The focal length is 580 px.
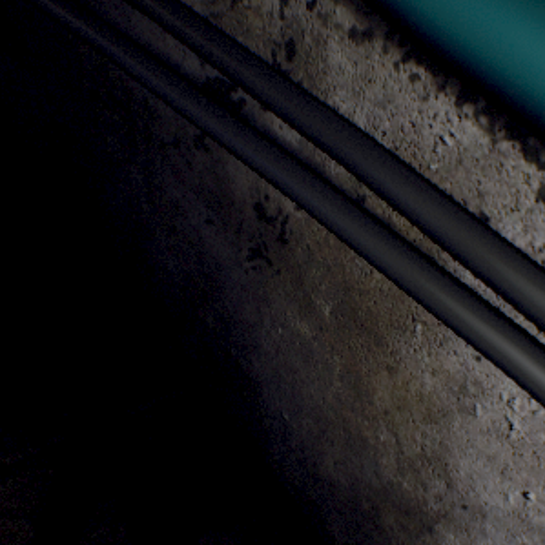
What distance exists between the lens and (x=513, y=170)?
85cm

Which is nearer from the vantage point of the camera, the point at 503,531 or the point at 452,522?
the point at 503,531

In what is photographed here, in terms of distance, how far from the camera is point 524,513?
100cm

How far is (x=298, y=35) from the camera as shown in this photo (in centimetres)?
115

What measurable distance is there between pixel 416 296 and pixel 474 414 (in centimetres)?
30

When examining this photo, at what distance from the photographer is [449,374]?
106cm

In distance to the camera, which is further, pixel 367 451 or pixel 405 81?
pixel 367 451

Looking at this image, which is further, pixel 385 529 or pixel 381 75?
pixel 385 529

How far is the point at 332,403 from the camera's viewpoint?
4.62ft

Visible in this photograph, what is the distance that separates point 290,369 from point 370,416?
295 millimetres

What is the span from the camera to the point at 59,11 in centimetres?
142

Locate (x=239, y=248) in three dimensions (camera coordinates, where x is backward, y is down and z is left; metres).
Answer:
(-1.56, -0.05, 0.08)

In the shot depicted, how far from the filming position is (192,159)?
1.57 metres

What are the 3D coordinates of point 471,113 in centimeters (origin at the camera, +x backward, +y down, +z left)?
(-89, -23, -30)

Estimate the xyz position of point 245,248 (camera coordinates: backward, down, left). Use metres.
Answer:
(-1.54, -0.05, 0.07)

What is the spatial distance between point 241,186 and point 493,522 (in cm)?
94

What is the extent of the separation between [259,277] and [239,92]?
1.47 feet

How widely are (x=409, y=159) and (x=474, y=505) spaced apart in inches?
26.9

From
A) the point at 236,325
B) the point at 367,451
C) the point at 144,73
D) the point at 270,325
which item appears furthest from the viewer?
the point at 236,325

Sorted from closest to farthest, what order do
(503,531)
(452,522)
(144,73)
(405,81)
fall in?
(405,81), (503,531), (452,522), (144,73)

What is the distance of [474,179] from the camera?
0.91 meters

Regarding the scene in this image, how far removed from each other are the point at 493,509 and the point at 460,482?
0.26ft

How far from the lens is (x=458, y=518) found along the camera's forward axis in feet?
3.77
